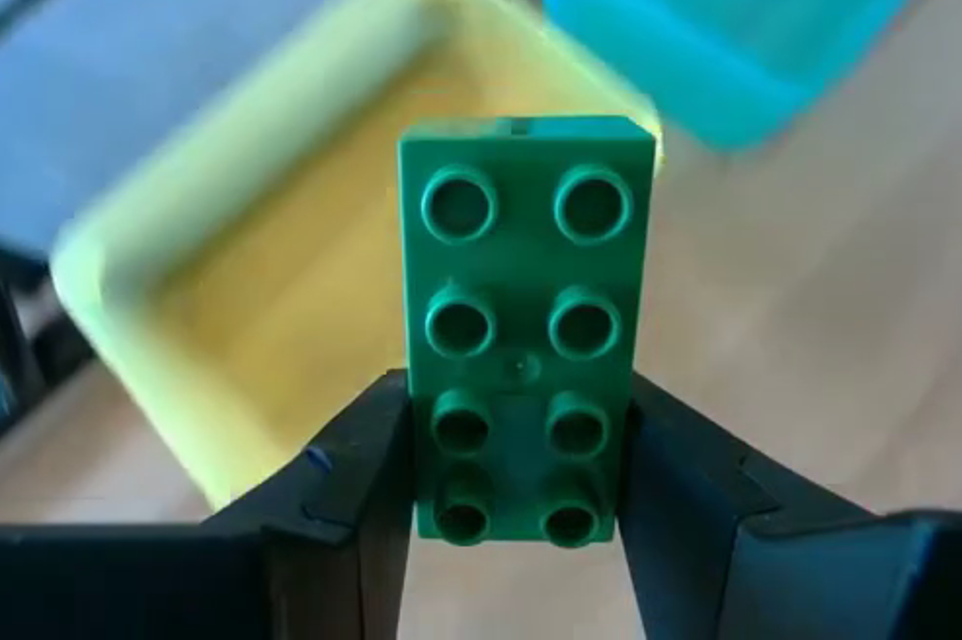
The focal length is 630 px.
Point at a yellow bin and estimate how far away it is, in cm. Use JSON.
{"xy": [229, 260], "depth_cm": 27.5}
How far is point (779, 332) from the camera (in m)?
0.247
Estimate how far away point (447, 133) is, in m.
0.079
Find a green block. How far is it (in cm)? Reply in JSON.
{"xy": [523, 188], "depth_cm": 7.8}
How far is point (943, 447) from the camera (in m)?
0.230
